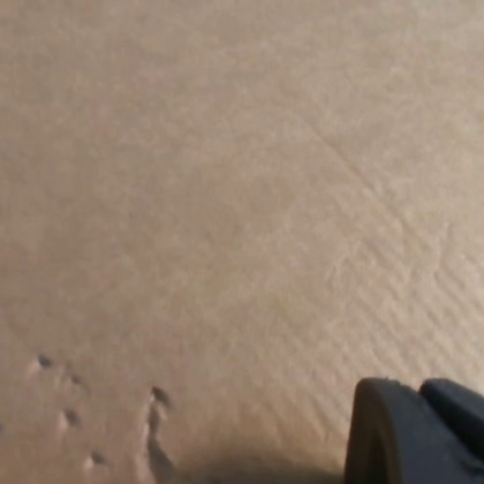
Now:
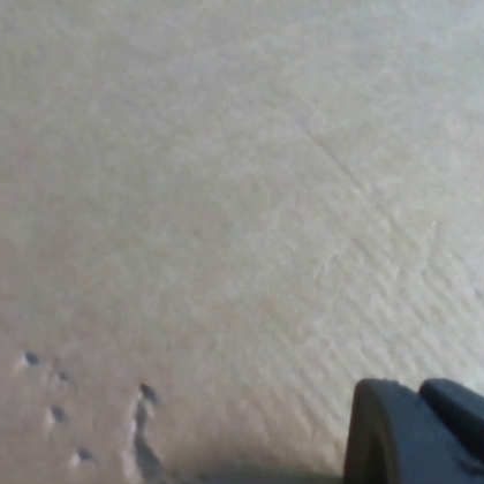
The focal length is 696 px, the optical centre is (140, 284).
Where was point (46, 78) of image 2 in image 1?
[56, 80]
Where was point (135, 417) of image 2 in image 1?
[148, 421]
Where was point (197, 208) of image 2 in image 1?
[208, 210]
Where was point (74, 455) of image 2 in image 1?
[87, 459]
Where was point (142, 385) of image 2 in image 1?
[154, 388]
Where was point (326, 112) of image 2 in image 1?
[337, 112]
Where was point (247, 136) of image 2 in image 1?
[257, 137]
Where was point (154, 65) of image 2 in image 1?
[164, 66]
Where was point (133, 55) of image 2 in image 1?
[142, 57]
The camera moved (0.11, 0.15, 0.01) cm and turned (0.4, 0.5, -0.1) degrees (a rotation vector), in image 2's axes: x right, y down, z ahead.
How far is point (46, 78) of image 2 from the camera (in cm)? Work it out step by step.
Same point in image 1: (56, 80)
Lens distortion: small
Corrected for the turn = (56, 80) rotated by (-0.4, -0.5, 0.1) degrees = (50, 85)
Parallax in y = 85 - 78 = 7 px, too small to triangulate
Depth by eye ~ 16.6 cm
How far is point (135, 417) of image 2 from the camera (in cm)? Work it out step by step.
Same point in image 1: (148, 421)
Lens distortion: small
Corrected for the turn = (148, 421) rotated by (-0.4, -0.5, 0.1) degrees = (142, 426)
Parallax in y = 426 - 417 = 9 px, too small to triangulate
Depth by eye ~ 12.4 cm
